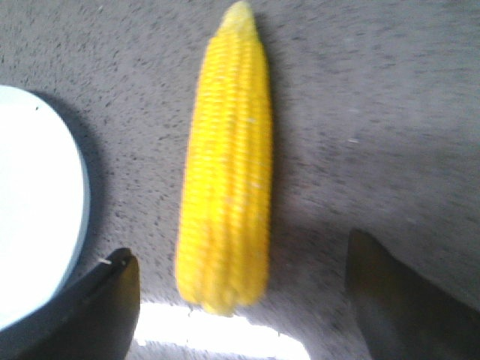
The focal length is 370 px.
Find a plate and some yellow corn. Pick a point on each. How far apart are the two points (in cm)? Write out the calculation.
Plate: pixel (34, 211), depth ~ 25.7 cm
Yellow corn: pixel (226, 160), depth ~ 19.0 cm
Difference across the image ~ 13.8 cm
Depth difference = 25.7 - 19.0 = 6.7 cm
Distance = sqrt(difference across the image**2 + depth difference**2) = sqrt(13.8**2 + 6.7**2) = 15.3 cm
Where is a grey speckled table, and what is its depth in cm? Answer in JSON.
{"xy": [375, 112], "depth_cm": 22.7}
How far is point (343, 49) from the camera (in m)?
0.242
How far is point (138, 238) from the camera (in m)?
0.240
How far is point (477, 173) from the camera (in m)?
0.207
